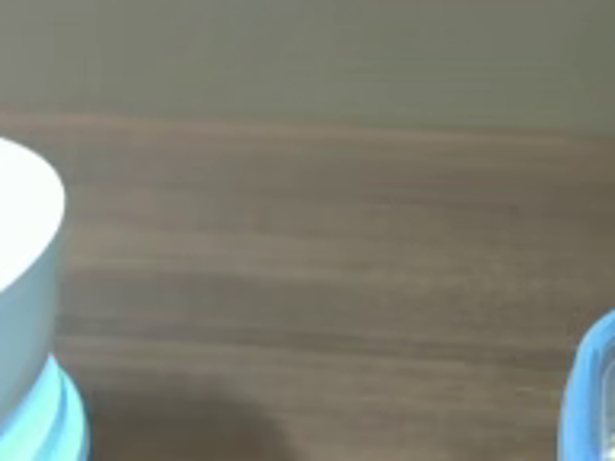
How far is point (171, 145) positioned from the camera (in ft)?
2.100

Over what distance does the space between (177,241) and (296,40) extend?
0.161 metres

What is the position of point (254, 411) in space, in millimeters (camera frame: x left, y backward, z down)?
(17, -416, 68)

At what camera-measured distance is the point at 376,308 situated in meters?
0.469

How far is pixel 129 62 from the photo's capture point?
0.667m

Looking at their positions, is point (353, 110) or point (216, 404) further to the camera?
point (353, 110)

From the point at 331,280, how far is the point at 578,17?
0.222 meters

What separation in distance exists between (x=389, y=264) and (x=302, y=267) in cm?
4.0

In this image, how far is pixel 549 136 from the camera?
0.613 metres

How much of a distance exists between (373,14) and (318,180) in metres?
0.108

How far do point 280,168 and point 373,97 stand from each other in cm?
7.8

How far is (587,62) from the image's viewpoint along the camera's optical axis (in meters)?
0.591

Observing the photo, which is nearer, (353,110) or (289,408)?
(289,408)

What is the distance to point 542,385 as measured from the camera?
0.409m

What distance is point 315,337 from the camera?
454 millimetres

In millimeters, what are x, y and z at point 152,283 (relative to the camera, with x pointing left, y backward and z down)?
(67, -507, 23)

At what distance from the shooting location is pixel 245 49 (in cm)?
64.3

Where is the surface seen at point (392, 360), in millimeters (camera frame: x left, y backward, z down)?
(-36, -435, 53)

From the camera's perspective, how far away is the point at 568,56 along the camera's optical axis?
59.2 centimetres

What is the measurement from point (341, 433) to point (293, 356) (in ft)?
0.179
